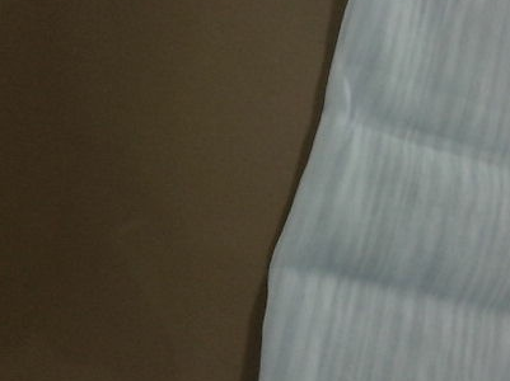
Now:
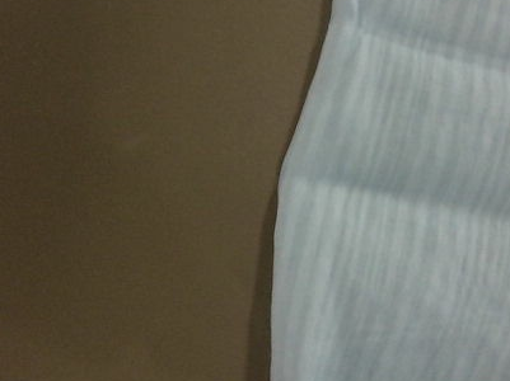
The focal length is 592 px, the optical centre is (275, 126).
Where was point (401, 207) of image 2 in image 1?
[388, 300]
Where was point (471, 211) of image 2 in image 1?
[456, 304]
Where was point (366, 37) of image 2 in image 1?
[359, 129]
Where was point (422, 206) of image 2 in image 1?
[409, 299]
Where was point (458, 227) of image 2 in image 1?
[444, 321]
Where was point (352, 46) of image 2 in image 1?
[344, 137]
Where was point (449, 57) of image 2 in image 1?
[438, 149]
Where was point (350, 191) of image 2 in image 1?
[339, 283]
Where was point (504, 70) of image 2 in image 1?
[491, 163]
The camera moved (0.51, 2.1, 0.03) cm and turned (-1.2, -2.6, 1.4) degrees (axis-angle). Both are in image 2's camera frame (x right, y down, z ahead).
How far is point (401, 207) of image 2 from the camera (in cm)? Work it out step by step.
Match in image 1: (388, 300)
Lens distortion: small
With the camera's turn undone = (388, 300) rotated by (1.2, 2.6, -1.4) degrees = (419, 285)
Disparity in y = 285 - 207 = 78 px
Pixels from centre = 285 - 126 = 159 px
Depth = (focal length × move down - pixels from centre × move ahead) / disparity = (592 × 2.1 - 159 × 0.03) / 78 = (1243.2 - 4.77) / 78 = 1238.43 / 78 = 15.9 cm
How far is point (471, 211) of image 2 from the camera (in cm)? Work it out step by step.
Match in image 1: (456, 304)
Lens distortion: small
With the camera's turn undone = (456, 304) rotated by (1.2, 2.6, -1.4) degrees = (489, 288)
Disparity in y = 288 - 211 = 77 px
Pixels from centre = 288 - 126 = 162 px
Depth = (focal length × move down - pixels from centre × move ahead) / disparity = (592 × 2.1 - 162 × 0.03) / 77 = (1243.2 - 4.86) / 77 = 1238.34 / 77 = 16.1 cm
